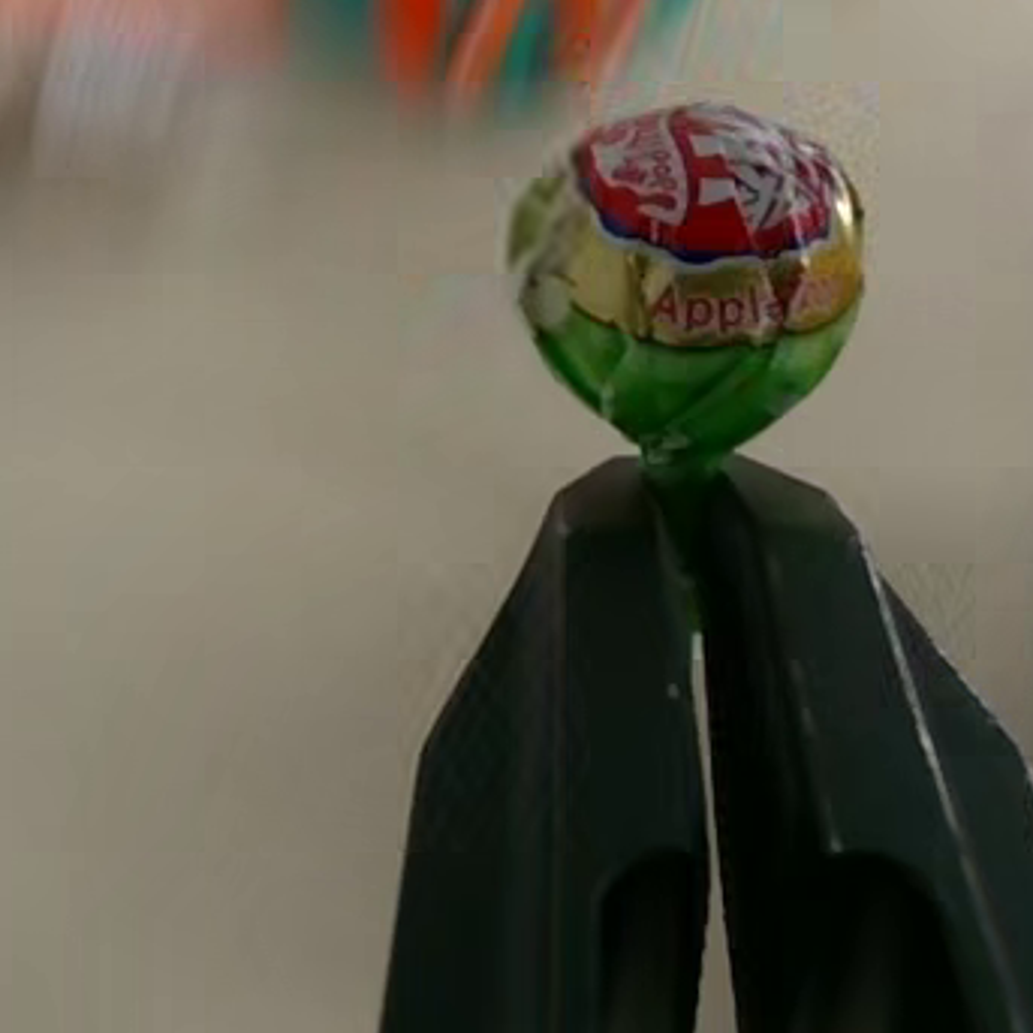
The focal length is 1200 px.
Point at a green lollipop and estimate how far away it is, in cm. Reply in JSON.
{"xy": [691, 278], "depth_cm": 8.2}
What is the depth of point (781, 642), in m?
0.070
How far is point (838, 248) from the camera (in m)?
0.086
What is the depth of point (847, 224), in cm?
8.9
